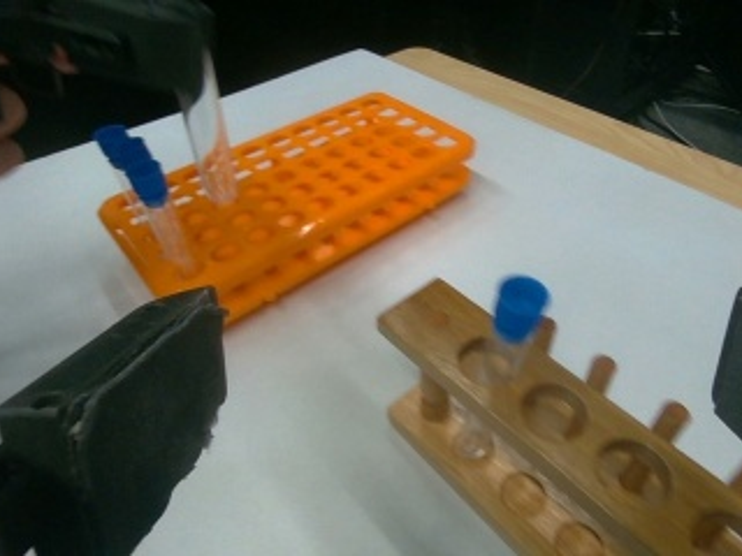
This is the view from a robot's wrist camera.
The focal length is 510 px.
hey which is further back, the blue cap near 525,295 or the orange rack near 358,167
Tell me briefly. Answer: That would be the orange rack.
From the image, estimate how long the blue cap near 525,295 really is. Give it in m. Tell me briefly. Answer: Probably 0.02 m.
